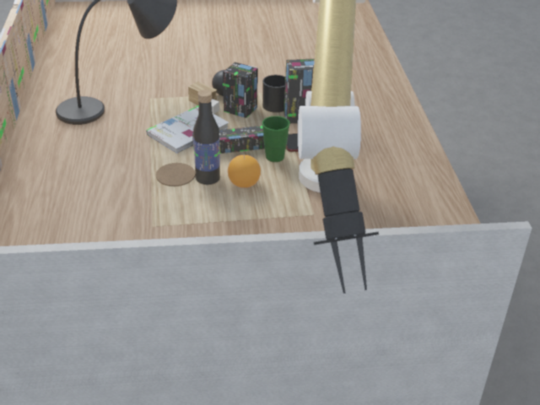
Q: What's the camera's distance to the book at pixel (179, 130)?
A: 6.4 ft.
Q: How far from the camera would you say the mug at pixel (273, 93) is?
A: 6.6 ft.
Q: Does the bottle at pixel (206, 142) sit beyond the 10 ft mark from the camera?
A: No.
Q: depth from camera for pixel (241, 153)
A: 6.2 ft.
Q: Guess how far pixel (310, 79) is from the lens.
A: 6.4 ft.
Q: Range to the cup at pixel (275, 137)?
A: 5.9 ft.
